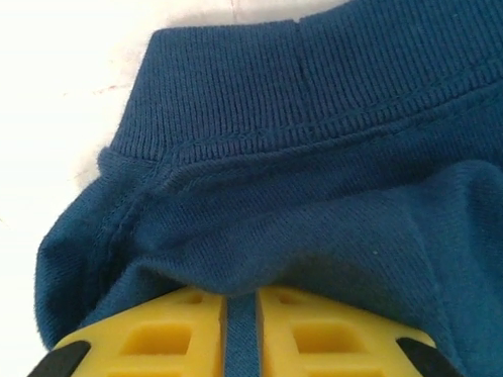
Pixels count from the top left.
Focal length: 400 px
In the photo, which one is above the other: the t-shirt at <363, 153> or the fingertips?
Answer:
the t-shirt at <363, 153>
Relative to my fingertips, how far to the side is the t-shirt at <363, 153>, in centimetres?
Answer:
right 2.3
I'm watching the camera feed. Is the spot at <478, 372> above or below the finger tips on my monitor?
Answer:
below
